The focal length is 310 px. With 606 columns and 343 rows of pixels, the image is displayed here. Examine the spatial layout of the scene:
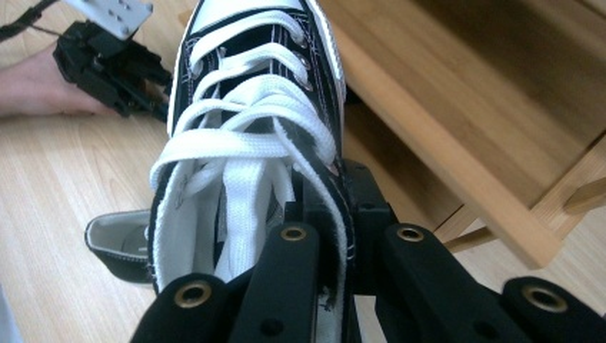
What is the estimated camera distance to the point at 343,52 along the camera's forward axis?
196 millimetres

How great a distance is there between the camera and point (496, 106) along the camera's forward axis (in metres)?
0.194

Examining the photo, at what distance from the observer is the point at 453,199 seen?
36.3 cm

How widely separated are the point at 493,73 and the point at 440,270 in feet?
0.644

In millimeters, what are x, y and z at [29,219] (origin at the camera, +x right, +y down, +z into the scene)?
(-285, 51, 322)

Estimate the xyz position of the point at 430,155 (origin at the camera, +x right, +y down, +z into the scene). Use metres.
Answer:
(0.071, -0.009, 0.172)

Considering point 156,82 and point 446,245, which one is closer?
point 446,245

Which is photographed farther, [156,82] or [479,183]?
[156,82]

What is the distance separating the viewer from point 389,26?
0.216 meters

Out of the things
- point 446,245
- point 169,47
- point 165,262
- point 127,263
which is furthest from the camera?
point 169,47

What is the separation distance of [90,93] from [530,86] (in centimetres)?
38.2

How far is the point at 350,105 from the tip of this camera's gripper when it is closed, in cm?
31.7

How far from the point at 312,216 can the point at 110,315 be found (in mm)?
307

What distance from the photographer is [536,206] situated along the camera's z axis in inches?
6.48

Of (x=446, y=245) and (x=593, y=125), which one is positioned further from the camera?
(x=446, y=245)

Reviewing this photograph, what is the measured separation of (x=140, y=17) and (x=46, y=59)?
0.124 metres

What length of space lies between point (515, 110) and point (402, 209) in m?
0.181

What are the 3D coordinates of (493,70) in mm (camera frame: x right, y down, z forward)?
(128, -67, 207)

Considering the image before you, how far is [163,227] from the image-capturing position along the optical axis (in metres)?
0.093

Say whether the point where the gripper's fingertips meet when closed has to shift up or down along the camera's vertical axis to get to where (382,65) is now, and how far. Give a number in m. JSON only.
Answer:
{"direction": "up", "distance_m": 0.075}

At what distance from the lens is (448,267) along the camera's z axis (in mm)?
61

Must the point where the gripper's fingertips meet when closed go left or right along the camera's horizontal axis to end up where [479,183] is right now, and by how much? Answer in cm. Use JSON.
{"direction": "right", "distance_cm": 8.6}

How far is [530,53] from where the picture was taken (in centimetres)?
21.7

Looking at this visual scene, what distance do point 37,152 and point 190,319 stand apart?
41.7 cm

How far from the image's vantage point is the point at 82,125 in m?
0.371

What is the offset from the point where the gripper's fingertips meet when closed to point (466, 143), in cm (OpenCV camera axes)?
(8.7, -2.3, 6.8)

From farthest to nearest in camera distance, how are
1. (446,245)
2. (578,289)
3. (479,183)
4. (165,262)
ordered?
(578,289)
(446,245)
(479,183)
(165,262)
